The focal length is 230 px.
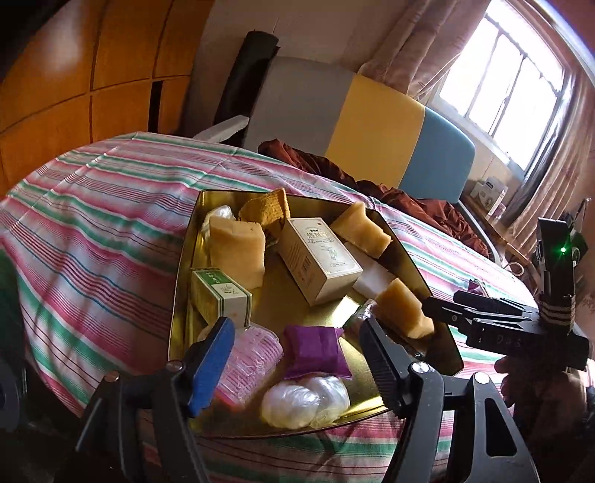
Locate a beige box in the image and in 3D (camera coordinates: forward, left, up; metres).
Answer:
[320, 256], at (0.234, -0.025, 0.003)

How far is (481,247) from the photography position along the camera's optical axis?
0.687 metres

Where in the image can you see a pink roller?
(249, 364)

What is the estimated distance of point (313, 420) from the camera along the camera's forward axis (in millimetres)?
136

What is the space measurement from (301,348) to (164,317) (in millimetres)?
136

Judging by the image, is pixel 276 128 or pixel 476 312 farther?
pixel 276 128

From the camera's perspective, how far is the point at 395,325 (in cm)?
22.3

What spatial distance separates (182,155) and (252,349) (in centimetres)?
46.3

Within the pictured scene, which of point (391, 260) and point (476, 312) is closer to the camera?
point (476, 312)

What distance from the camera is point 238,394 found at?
0.136m

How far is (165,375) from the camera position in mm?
65

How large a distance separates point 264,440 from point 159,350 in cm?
12.1

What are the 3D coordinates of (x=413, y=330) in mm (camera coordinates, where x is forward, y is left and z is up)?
(207, -122, -73)

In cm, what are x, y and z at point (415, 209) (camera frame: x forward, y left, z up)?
(54.1, -32.0, 13.5)

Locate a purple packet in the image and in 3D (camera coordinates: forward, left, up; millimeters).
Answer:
[316,349], at (178, -17, -74)

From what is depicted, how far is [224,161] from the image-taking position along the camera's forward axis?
0.449m

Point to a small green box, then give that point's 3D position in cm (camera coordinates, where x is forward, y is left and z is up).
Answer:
[219, 294], at (16.4, 5.7, -2.6)

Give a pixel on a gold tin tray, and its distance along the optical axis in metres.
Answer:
(182, 282), 0.185 metres

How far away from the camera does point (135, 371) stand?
5.74 inches

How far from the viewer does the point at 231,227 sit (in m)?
0.212

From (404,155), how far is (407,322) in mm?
944

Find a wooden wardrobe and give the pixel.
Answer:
[74,74]

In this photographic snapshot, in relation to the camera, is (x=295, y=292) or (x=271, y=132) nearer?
(x=295, y=292)
